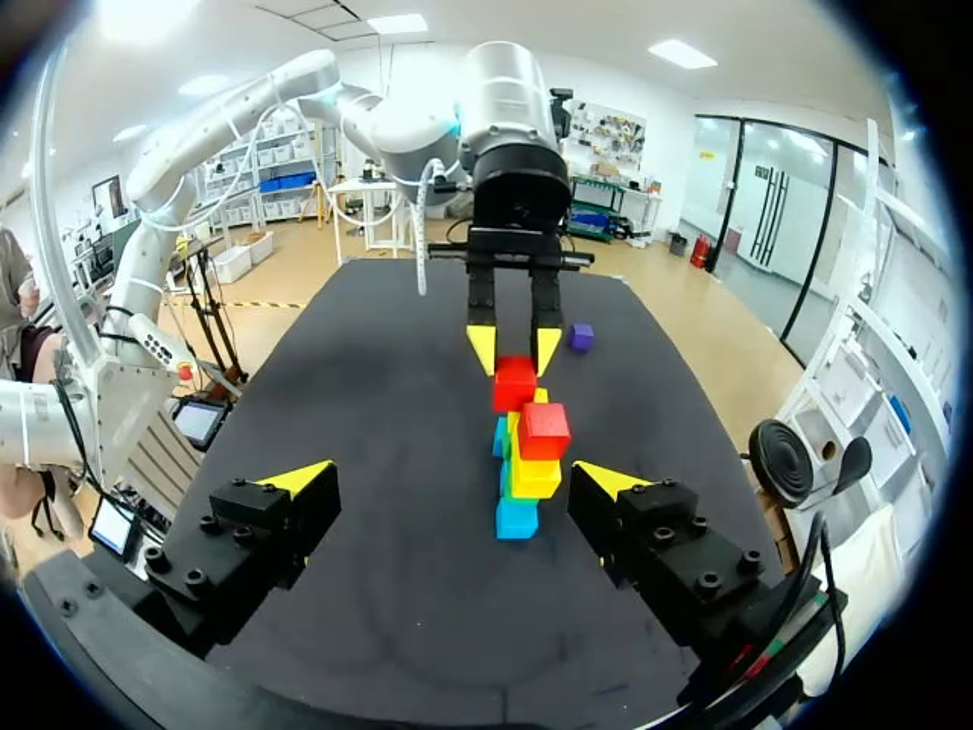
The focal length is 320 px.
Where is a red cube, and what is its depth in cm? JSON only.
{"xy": [541, 429], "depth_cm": 20.3}
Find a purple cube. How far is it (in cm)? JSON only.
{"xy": [583, 333], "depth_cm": 46.7}
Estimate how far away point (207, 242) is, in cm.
95.0
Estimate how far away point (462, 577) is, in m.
0.218
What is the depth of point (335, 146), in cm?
343.1
